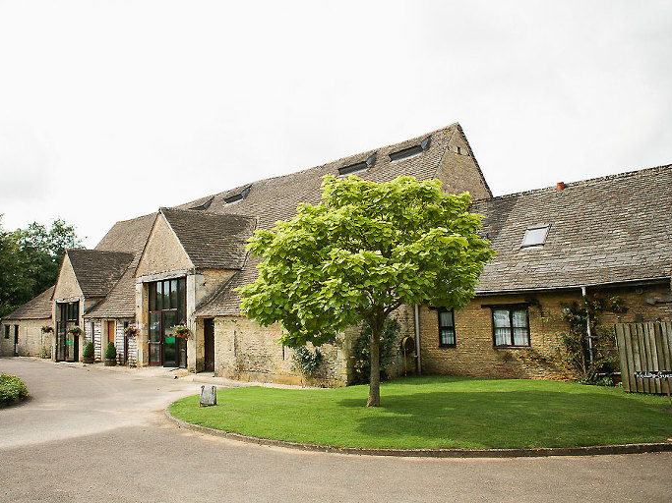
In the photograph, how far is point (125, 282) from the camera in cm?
3387

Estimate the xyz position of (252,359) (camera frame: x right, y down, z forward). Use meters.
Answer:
(-3.34, 4.30, 20.88)

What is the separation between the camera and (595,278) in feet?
53.0

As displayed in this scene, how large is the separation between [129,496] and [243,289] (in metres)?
6.07

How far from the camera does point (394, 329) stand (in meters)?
19.3

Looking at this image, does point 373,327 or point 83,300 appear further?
point 83,300

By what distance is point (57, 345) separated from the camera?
118ft

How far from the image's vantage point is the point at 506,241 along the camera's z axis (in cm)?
2013

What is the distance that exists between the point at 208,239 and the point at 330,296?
53.9 feet

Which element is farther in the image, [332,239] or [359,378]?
[359,378]

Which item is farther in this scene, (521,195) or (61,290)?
(61,290)

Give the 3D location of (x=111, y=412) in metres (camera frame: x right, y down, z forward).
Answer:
(-6.46, 4.63, 15.00)

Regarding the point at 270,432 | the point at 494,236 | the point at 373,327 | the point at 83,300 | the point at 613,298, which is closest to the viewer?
the point at 270,432

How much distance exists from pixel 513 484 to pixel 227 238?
2138 cm

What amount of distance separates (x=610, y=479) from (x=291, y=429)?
6.01 metres

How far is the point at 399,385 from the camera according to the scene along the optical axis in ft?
57.1

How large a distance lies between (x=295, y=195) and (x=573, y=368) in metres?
16.7

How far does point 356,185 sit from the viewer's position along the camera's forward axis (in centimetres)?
1301

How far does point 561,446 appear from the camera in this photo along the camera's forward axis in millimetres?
9150

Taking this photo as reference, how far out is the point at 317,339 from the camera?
13.2 meters

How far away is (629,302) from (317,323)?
987cm

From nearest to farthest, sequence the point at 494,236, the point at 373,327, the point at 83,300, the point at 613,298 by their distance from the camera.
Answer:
the point at 373,327
the point at 613,298
the point at 494,236
the point at 83,300

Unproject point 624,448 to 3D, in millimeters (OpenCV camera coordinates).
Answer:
(4912, 3362, 9000)
